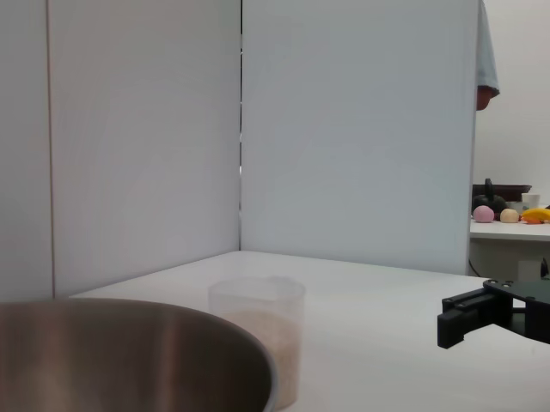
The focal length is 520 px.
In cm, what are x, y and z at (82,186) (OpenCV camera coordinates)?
(-22.8, -2.7, 64.6)

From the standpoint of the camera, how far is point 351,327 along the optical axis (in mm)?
524

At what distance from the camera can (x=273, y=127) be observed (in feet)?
2.936

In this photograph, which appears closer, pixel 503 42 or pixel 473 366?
pixel 473 366

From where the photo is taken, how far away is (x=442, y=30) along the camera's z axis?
29.32 inches

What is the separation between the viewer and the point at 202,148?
83.8 centimetres

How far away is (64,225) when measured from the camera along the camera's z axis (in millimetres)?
628

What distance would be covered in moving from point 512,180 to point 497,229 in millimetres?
716

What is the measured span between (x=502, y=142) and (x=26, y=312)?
2.143 metres

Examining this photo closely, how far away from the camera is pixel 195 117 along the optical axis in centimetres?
81.8

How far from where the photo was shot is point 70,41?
617 millimetres

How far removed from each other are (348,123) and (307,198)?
0.141 meters

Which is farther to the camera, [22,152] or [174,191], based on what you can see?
[174,191]

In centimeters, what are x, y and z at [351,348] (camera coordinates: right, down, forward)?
(7.3, 12.5, 46.7)

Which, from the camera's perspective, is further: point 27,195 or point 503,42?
point 503,42

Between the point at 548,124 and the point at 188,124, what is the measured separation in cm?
174.5

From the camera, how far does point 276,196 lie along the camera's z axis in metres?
0.902

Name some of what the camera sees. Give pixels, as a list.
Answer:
- cup (283, 337)
